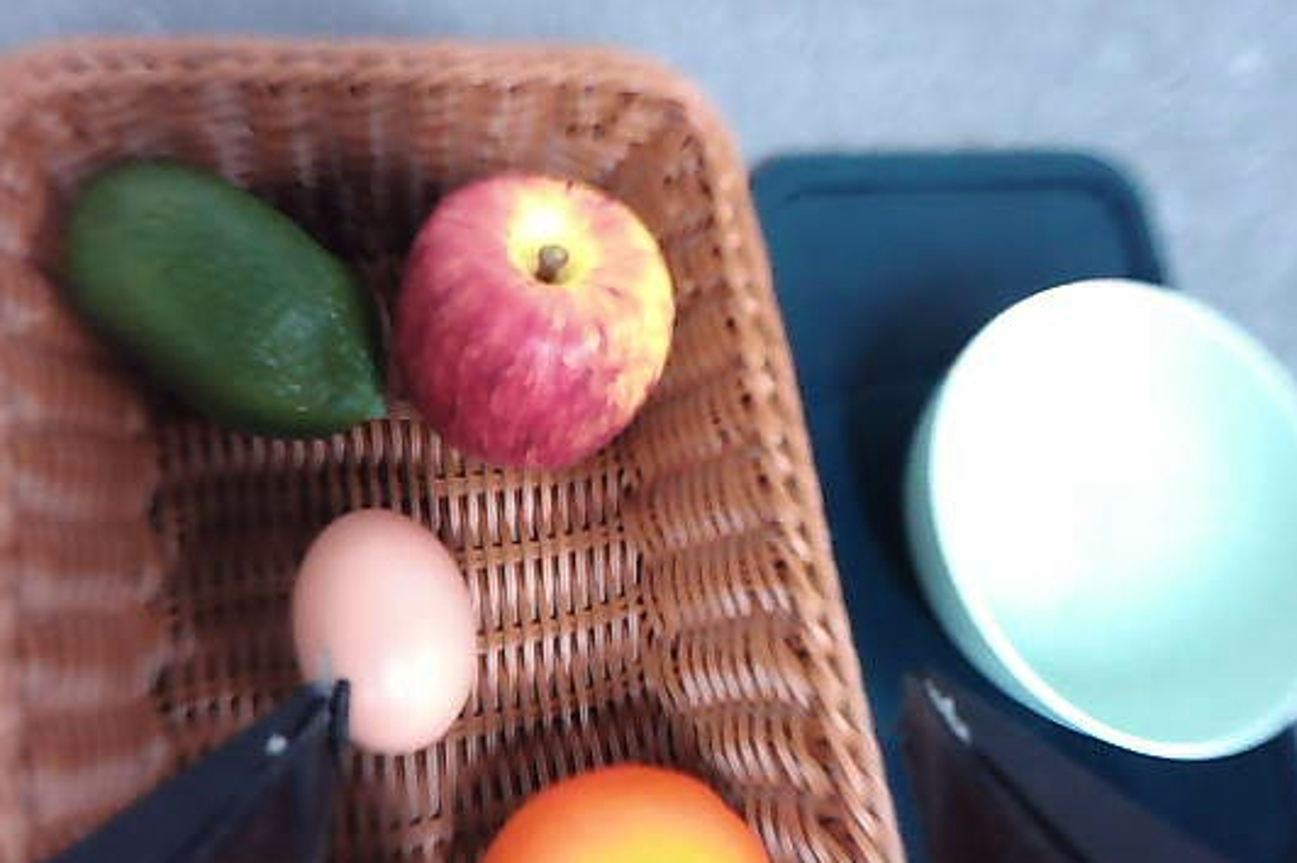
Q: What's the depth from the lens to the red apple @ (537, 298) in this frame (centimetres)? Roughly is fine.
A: 26 cm or so.
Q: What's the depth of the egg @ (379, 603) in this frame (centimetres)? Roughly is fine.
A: 26 cm or so.
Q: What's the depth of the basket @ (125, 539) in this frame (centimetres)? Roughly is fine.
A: 28 cm or so.
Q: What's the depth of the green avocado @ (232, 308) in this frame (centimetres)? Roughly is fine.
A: 26 cm or so.
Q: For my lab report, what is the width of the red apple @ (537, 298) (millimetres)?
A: About 66 mm across.
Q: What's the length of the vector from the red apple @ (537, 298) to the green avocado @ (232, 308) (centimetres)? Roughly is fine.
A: Straight line: 7 cm.
